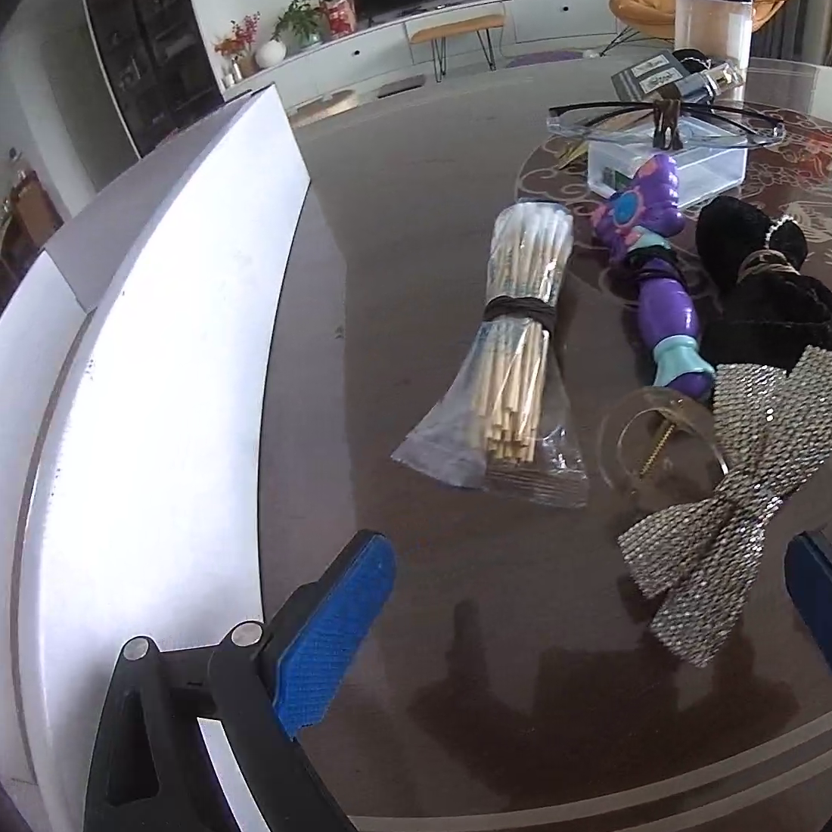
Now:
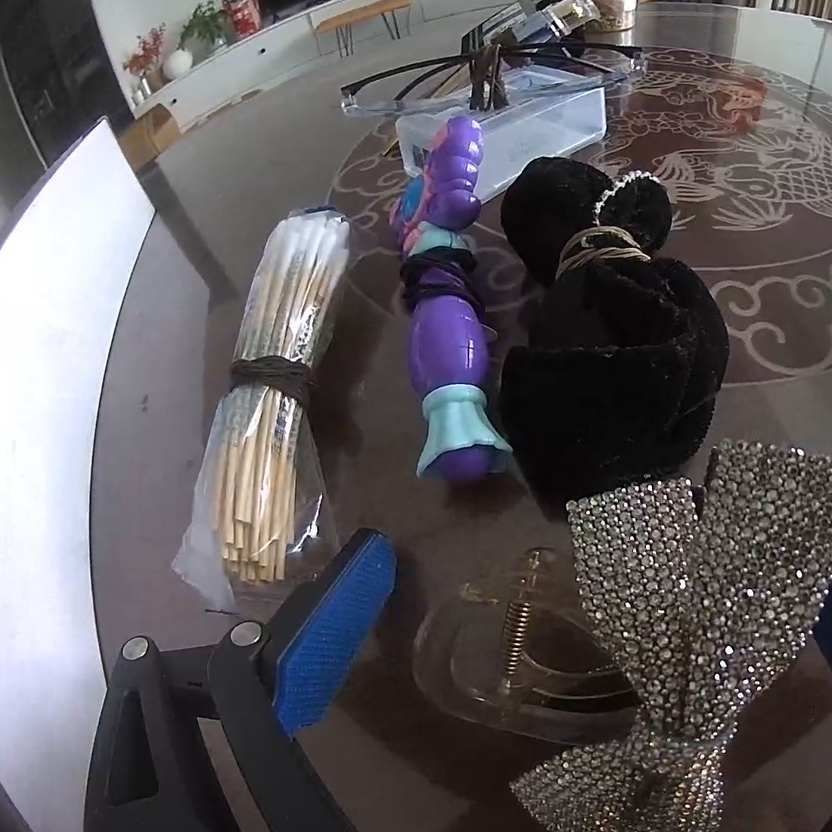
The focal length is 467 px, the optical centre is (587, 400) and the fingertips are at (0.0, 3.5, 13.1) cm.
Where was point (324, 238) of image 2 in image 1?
[560, 223]
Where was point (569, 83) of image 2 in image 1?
[722, 138]
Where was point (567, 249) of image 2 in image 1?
[748, 261]
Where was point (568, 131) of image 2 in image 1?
[719, 176]
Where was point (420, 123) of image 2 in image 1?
[617, 151]
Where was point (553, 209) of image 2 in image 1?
[732, 233]
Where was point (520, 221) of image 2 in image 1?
[705, 238]
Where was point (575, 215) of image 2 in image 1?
[752, 240]
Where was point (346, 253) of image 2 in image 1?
[572, 238]
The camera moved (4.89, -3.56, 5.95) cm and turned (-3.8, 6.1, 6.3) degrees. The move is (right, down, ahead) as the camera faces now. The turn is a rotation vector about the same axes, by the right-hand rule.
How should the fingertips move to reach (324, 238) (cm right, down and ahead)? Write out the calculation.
Same point in image 1: (560, 223)
Lens distortion: too large to triangulate
Depth by eye: about 13.7 cm
Right of the camera: about -9.2 cm
Down from the camera: about -5.7 cm
From the fingertips = (right, down, depth) - fingertips = (-9.2, -5.7, 13.7) - (0.0, 3.5, 13.1) = (-9.2, -9.2, 0.6) cm
Between the fingers? no
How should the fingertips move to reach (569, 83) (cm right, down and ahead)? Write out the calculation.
Same point in image 1: (722, 138)
Lens distortion: too large to triangulate
Depth by eye: about 18.9 cm
Right of the camera: about -0.9 cm
Down from the camera: about -15.5 cm
From the fingertips = (right, down, depth) - fingertips = (-0.9, -15.5, 18.9) - (0.0, 3.5, 13.1) = (-0.9, -19.0, 5.8) cm
Between the fingers? no
